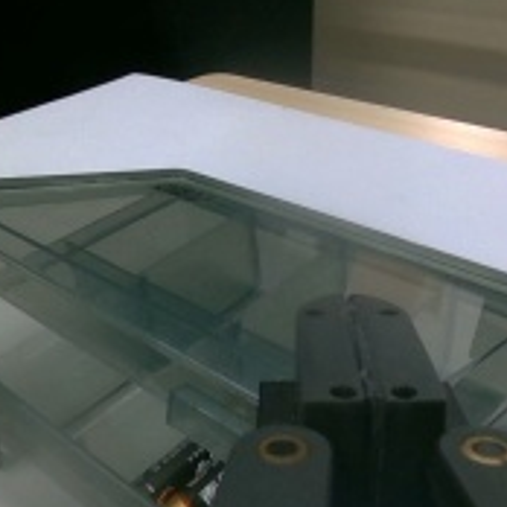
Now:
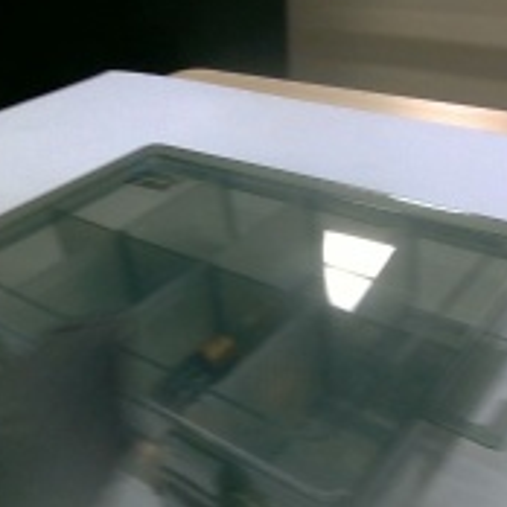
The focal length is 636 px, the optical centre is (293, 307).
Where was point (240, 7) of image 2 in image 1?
[266, 5]
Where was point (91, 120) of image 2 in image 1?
[111, 129]
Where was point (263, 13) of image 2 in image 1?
[289, 12]
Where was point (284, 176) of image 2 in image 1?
[314, 220]
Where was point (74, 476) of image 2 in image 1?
on the gripper
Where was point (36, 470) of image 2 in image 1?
on the gripper
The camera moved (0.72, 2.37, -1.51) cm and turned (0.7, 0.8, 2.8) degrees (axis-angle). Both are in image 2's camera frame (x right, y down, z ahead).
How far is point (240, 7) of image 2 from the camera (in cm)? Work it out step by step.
In image 1: (266, 5)
Lens distortion: small
Without the rotation = (266, 5) rotated by (-0.7, -0.8, -2.8) degrees = (243, 16)
Shift in y = 16 − 7 = 9 px, too small to triangulate
Depth ≈ 120.1 cm
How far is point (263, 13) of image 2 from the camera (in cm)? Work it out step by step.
In image 1: (289, 12)
Lens distortion: small
Without the rotation = (289, 12) rotated by (-0.7, -0.8, -2.8) degrees = (266, 22)
Shift in y = 22 − 13 = 9 px, too small to triangulate
Depth ≈ 125.0 cm
